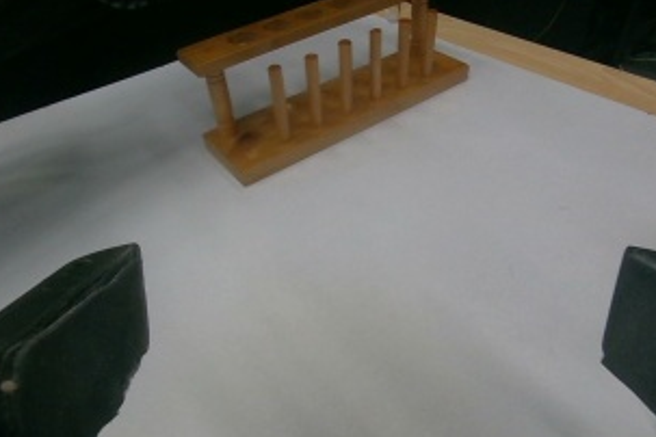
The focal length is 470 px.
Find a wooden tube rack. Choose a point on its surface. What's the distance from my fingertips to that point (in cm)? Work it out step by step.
Where the fingertips would meet: at (363, 262), depth ~ 11.2 cm
Wooden tube rack: at (258, 143), depth ~ 36.4 cm
Forward = object depth - fingertip depth = 36.4 - 11.2 = 25.2 cm
Right of the fingertips ~ -6.1 cm
Down from the fingertips ~ -7.7 cm
Distance = sqrt(forward**2 + right**2 + down**2) = sqrt(25.2**2 + (-6.1)**2 + (-7.7)**2) = 27.0 cm
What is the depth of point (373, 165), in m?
0.358
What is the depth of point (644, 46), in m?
1.729
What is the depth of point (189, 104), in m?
0.447
